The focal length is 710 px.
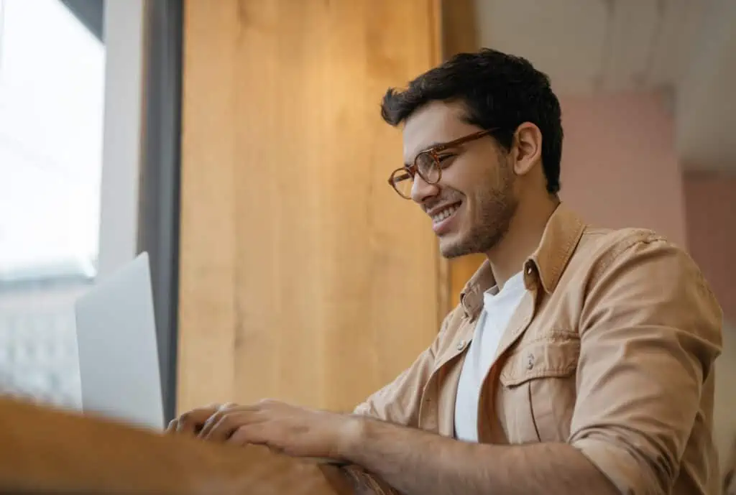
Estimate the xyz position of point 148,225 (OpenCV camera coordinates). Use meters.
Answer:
(-0.57, -0.06, 1.85)

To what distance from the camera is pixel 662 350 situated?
777 millimetres

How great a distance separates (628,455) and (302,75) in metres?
1.45

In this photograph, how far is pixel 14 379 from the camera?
340 mm

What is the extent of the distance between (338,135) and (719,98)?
139 cm

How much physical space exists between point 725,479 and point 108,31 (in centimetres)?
177

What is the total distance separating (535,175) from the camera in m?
1.24

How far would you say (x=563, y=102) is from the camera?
2.54m

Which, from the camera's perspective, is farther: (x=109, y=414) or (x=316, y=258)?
(x=316, y=258)

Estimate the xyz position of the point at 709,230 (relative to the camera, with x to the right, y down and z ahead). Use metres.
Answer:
(1.17, -0.06, 2.44)

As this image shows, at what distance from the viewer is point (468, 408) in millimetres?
1086

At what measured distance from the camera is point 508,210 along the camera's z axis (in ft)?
3.92

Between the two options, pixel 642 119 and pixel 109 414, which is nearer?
pixel 109 414

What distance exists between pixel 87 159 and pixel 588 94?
1715 mm

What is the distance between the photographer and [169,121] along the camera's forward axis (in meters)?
1.93

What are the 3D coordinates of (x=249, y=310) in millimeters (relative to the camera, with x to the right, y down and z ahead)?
(-302, 161, 1809)

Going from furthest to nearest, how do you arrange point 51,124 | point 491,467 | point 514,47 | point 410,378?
point 514,47
point 51,124
point 410,378
point 491,467

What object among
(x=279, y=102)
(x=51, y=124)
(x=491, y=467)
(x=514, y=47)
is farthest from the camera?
(x=514, y=47)

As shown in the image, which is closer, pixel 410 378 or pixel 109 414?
pixel 109 414

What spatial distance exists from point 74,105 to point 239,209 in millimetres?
473

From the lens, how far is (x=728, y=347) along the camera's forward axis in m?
1.62

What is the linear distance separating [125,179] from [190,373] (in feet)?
1.73

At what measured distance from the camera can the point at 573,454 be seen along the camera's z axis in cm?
73
